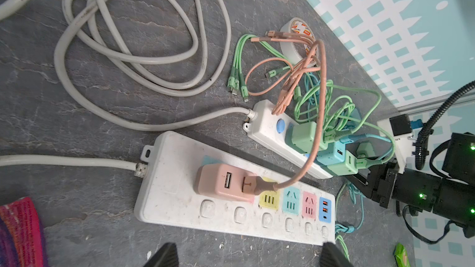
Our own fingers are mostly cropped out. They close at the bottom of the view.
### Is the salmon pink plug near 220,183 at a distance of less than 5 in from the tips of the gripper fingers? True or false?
true

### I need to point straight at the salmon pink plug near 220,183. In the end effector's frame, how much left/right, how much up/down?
left: 0.8 in, then down: 0.8 in

